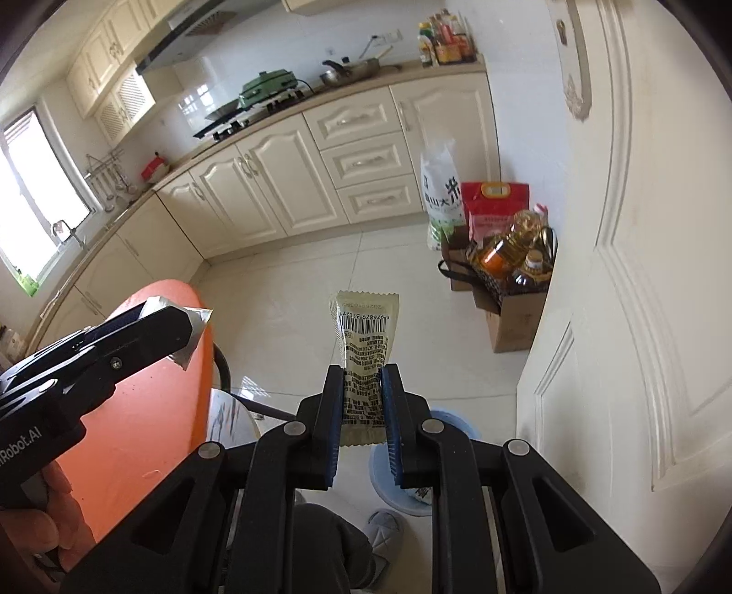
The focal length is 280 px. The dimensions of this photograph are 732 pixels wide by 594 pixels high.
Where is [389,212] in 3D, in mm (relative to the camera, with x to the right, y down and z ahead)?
(160, -464, 1428)

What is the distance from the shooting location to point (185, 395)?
227 mm

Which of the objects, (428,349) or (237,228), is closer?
(428,349)

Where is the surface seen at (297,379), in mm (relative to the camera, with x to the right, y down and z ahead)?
(-246, 314, 1070)

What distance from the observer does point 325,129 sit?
3.638 feet

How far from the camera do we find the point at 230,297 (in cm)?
159.5

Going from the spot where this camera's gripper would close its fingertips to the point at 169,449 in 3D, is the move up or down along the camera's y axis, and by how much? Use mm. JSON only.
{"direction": "down", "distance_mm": 101}

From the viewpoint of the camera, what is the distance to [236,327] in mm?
1391

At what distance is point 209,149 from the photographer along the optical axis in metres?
1.23

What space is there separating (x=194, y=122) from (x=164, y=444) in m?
2.31

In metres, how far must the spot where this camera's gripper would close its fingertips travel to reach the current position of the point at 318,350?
1.03

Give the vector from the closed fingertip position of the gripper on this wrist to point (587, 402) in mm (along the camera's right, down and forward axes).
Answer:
(287, 92, 122)

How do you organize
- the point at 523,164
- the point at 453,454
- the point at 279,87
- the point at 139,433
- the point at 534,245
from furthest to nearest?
the point at 279,87 → the point at 523,164 → the point at 534,245 → the point at 139,433 → the point at 453,454

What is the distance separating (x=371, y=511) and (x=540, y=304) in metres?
0.77

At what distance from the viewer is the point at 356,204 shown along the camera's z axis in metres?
1.42

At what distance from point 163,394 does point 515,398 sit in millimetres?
902

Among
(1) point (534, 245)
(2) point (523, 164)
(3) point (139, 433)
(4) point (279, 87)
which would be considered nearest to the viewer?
(3) point (139, 433)

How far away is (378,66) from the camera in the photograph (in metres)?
1.04

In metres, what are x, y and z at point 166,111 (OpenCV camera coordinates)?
(-1.552, -1.524, 1.474)

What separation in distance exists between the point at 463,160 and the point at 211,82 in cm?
177.2

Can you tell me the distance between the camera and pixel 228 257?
6.216ft

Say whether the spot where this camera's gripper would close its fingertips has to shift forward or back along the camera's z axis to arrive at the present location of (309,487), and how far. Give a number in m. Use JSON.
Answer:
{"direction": "back", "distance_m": 0.065}

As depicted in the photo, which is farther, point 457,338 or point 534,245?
point 457,338

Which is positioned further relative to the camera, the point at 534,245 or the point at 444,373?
the point at 444,373

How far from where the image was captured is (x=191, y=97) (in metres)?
1.40

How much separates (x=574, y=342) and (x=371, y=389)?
370mm

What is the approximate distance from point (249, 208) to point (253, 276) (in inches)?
16.45
